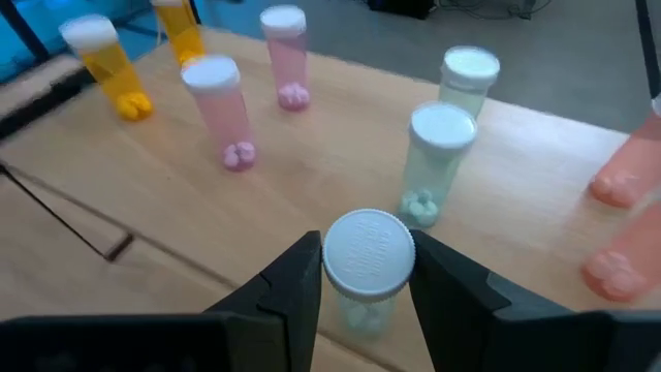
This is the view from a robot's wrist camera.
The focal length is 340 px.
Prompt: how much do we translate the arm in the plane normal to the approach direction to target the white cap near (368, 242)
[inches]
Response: The move is 0.1 in to the left and 0.3 in up.

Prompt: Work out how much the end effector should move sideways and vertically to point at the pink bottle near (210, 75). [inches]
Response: Move the gripper 2.8 in to the left and 1.9 in up.

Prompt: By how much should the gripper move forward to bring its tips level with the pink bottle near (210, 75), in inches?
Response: 2.7 in or so.

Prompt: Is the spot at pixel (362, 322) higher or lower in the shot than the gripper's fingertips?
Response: The spot at pixel (362, 322) is lower in the shot.

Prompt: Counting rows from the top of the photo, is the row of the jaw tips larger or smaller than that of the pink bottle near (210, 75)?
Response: The row number is larger for the jaw tips.

